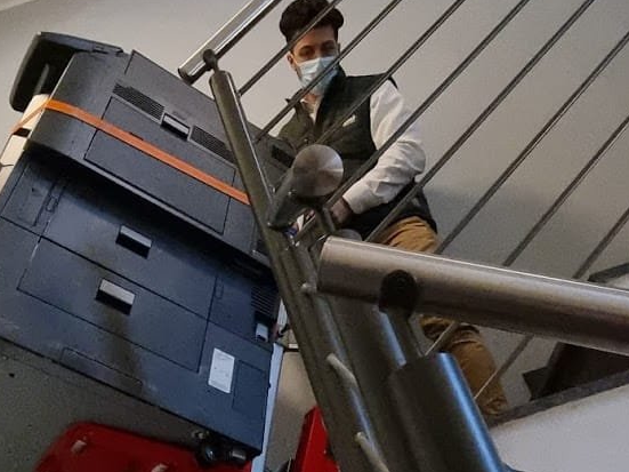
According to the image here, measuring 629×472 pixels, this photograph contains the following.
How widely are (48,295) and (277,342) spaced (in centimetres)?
45

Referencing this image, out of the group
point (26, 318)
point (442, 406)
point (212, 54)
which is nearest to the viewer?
point (442, 406)

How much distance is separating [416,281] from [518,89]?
2.07 metres

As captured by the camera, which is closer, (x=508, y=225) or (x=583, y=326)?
(x=583, y=326)

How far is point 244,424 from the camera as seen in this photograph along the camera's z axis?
1457 mm

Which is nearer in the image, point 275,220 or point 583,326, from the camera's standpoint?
point 583,326

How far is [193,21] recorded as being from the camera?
3.09m

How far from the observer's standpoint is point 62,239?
4.53 ft

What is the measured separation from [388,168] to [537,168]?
61 cm

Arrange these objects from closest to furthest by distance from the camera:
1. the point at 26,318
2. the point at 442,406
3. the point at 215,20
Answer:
the point at 442,406, the point at 26,318, the point at 215,20

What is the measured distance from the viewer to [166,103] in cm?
164

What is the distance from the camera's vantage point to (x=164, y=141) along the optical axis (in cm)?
157

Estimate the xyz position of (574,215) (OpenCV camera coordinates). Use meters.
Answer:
(0.64, -0.04, 2.30)

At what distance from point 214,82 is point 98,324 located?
0.42m

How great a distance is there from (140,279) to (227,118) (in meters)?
0.29

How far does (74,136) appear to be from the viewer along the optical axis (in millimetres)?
1433

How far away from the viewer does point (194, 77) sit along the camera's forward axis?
1.60 metres

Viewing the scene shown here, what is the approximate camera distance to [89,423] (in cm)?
134

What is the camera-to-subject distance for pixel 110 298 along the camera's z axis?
1378mm

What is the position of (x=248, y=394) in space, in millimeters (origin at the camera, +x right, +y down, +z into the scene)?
(-113, 268, 1490)

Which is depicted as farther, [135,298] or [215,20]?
[215,20]

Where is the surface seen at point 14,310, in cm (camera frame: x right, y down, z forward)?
(-43, 11, 127)

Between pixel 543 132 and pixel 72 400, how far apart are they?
2.63 ft
